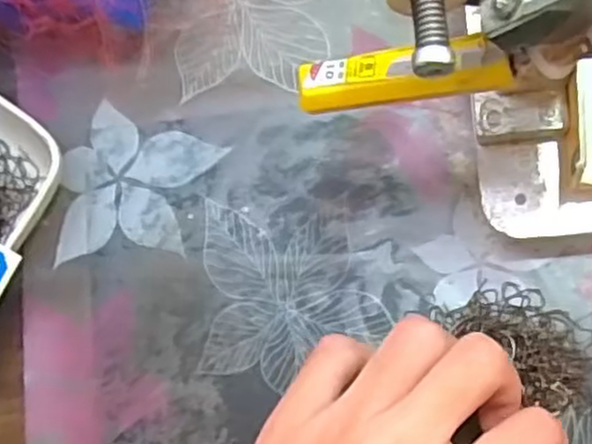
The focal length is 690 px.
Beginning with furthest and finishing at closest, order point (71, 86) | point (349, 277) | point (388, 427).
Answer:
point (71, 86)
point (349, 277)
point (388, 427)

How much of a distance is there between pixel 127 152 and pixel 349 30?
0.349ft

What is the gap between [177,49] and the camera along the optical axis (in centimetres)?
31.9

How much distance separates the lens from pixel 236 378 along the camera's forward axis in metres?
0.288

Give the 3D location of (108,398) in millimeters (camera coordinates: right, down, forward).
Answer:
(-74, 73, 299)

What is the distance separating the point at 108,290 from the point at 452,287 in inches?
5.56

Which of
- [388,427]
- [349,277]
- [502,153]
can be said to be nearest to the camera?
[388,427]

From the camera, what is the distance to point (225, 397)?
0.941 ft

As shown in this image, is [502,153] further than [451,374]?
Yes

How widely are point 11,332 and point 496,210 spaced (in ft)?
0.671

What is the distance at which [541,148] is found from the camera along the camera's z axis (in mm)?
253

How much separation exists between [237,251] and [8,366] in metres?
0.104

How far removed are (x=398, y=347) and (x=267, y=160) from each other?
0.112 metres

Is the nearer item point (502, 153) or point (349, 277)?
point (502, 153)

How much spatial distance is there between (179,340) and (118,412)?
0.123 feet

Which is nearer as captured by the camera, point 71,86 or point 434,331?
point 434,331

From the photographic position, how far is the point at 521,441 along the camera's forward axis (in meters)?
0.201

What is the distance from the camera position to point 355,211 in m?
0.286

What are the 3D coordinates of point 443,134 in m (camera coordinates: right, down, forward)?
(0.060, -0.035, 0.279)

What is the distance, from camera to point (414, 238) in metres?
0.279

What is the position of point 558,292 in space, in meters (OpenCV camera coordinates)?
(0.104, 0.028, 0.260)

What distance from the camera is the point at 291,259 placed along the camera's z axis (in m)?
0.290

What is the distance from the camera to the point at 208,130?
30.8cm
